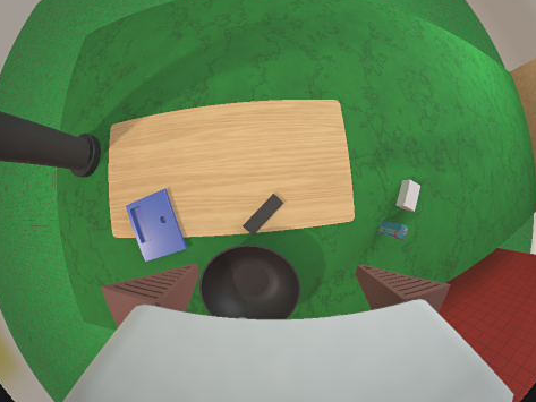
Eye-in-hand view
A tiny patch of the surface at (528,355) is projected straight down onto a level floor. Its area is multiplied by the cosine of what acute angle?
roughly 90°
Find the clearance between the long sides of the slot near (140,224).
roughly 2.4 cm
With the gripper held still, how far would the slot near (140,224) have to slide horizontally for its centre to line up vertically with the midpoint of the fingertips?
roughly 21.6 cm
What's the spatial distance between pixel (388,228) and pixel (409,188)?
roughly 8.7 cm
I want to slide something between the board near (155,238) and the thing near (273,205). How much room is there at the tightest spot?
roughly 10.2 cm
